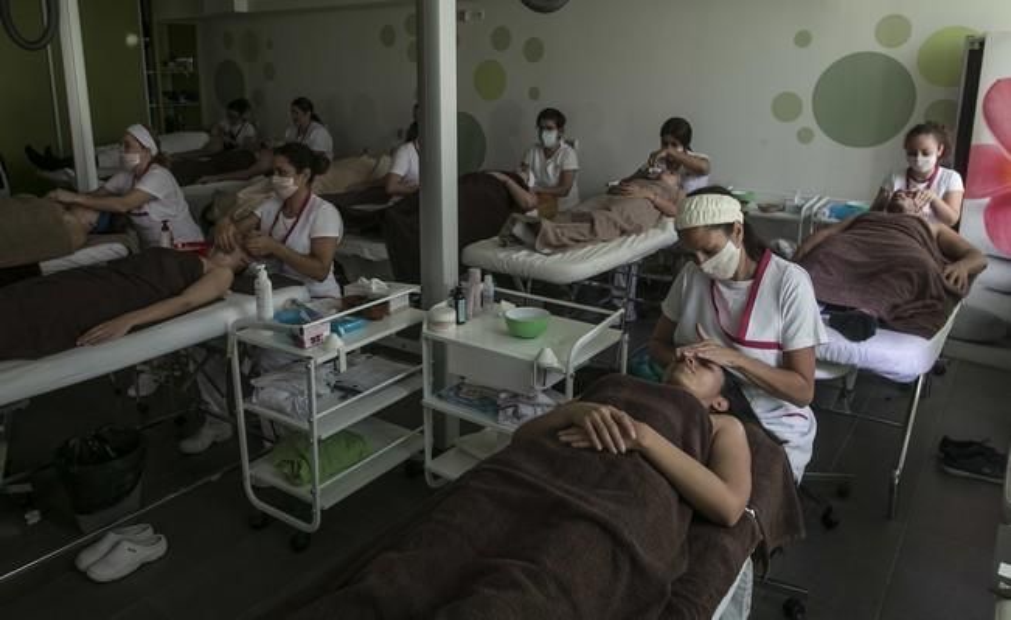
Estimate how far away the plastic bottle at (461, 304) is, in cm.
258.4
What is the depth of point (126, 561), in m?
2.369
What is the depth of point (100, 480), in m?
2.549
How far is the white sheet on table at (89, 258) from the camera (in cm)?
353.1
